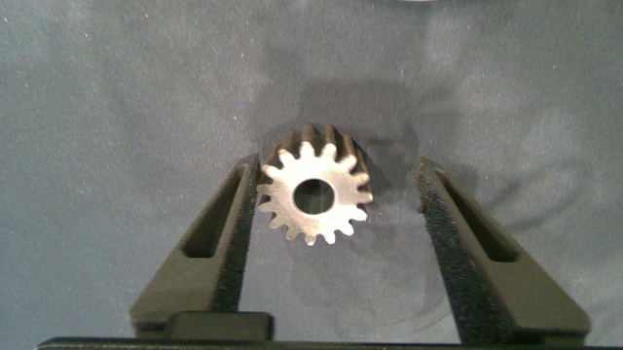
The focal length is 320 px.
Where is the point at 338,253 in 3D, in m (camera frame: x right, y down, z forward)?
(0.013, 0.038, 0.153)

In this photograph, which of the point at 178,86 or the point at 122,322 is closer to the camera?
the point at 178,86

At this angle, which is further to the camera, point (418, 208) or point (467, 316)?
point (418, 208)

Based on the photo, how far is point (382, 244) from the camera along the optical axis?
0.15 meters

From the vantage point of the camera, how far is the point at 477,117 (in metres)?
0.12

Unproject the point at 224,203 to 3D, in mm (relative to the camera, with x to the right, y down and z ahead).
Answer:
(-27, 9, 99)

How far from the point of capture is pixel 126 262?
0.519 ft

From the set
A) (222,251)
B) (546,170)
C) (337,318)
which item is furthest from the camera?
(337,318)

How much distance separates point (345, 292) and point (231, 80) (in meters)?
0.12

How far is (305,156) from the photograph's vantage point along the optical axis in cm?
11.0

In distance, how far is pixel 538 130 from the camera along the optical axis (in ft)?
0.41

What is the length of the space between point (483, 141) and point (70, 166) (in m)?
0.18

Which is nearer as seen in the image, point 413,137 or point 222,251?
point 222,251

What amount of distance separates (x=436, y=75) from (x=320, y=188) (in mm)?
61

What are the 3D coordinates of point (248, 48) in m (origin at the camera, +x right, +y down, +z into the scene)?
(-0.023, -0.046, 0.115)

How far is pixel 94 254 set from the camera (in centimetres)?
15.7

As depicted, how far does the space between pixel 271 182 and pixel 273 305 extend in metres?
0.09

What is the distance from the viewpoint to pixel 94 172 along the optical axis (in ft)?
0.45

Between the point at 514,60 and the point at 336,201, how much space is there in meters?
0.08

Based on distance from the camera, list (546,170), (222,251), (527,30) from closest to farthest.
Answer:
(222,251)
(527,30)
(546,170)

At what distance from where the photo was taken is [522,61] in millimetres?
115

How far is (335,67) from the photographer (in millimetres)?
117

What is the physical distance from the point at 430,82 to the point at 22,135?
0.17 metres
